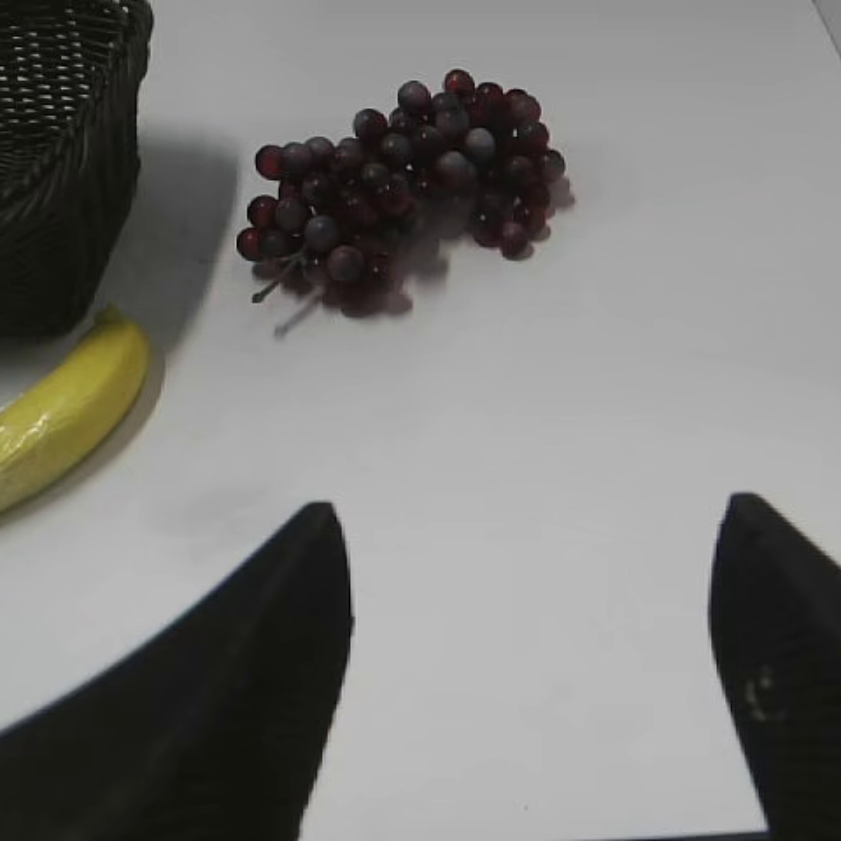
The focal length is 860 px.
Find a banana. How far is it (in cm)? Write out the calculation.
Location: (51, 423)
Edge pixels: (28, 390), (88, 454)
Span in pixels = √((88 - 28)² + (454 - 390)²) = 88 px
Actual span ≈ 3.6 cm
Distance = focal length · actual span / span in pixels = 860 · 3.6 / 88 = 35.2 cm
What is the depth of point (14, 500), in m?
0.354
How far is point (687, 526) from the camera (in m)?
0.372
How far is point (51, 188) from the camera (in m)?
0.349
